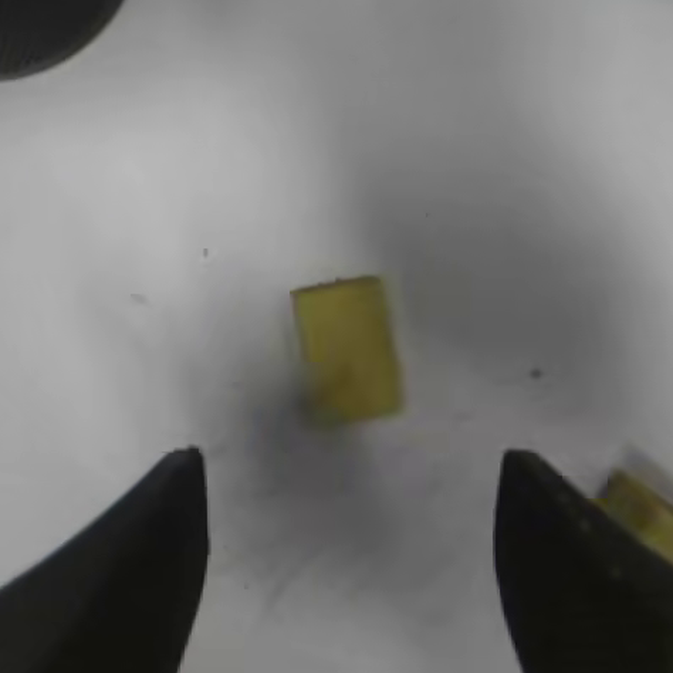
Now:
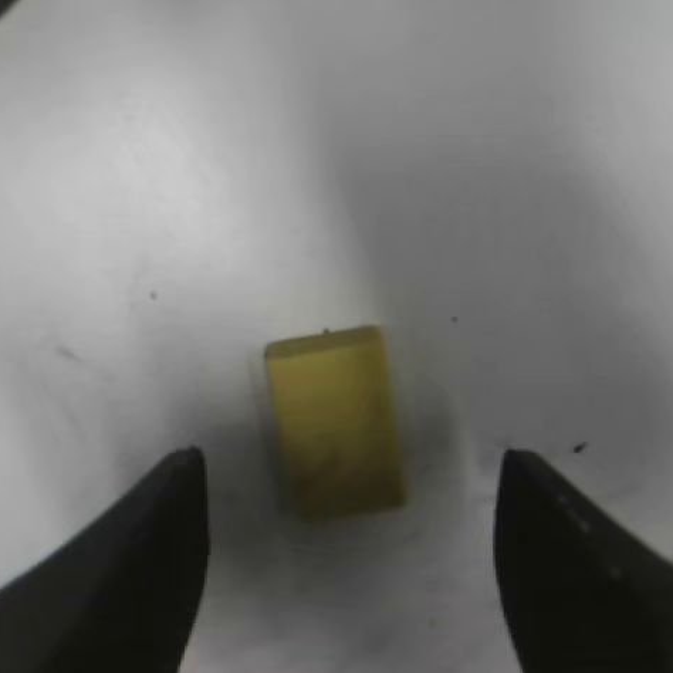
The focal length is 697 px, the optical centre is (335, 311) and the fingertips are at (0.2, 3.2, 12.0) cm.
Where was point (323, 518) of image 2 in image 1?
[336, 424]
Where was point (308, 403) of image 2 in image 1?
[326, 332]
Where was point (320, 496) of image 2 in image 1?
[332, 407]
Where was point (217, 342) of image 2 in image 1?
[255, 289]
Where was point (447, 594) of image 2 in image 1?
[440, 489]
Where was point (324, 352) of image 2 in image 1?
[338, 292]
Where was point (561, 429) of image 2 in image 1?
[523, 357]
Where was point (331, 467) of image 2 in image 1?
[342, 384]
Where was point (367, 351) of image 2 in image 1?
[370, 295]
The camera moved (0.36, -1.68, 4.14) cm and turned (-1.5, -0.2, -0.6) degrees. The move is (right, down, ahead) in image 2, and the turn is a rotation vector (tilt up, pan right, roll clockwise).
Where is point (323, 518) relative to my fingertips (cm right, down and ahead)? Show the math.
Same point in image 1: (336, 424)
Lens distortion: small
Corrected for the turn = (336, 424) rotated by (1.5, 0.2, 0.6) degrees = (337, 405)
Disparity in y = 405 - 518 = -113 px
Pixels from centre = 405 - 311 = 94 px
Depth = (focal length * move down - pixels from centre * move ahead) / disparity = (697 * (-1.68) - 94 * 4.14) / (-113) = (-1170.96 - 389.16) / (-113) = -1560.12 / (-113) = 13.8 cm
Right of the camera = (x - centre x) * depth / focal length = (323 - 335) * 13.8 / 697 = -0.2 cm
Down from the camera = (y - centre y) * depth / focal length = (518 - 311) * 13.8 / 697 = 4.1 cm
From the fingertips = (right, down, depth) - fingertips = (-0.2, 4.1, 13.8) - (0.2, 3.2, 12.0) = (-0.4, 0.9, 1.8) cm
Would closing now pinch that exact spot? maybe
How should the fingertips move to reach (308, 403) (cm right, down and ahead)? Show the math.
Same point in image 1: (326, 332)
Lens distortion: small
Corrected for the turn = (326, 332) rotated by (1.5, 0.2, 0.6) degrees = (328, 314)
Disparity in y = 314 - 403 = -89 px
Pixels from centre = 314 - 311 = 3 px
Depth = (focal length * move down - pixels from centre * move ahead) / disparity = (697 * (-1.68) - 3 * 4.14) / (-89) = (-1170.96 - 12.42) / (-89) = -1183.38 / (-89) = 13.3 cm
Right of the camera = (x - centre x) * depth / focal length = (308 - 335) * 13.3 / 697 = -0.5 cm
Down from the camera = (y - centre y) * depth / focal length = (403 - 311) * 13.3 / 697 = 1.8 cm
From the fingertips = (right, down, depth) - fingertips = (-0.5, 1.8, 13.3) - (0.2, 3.2, 12.0) = (-0.7, -1.4, 1.3) cm
Would closing now pinch that exact spot? no
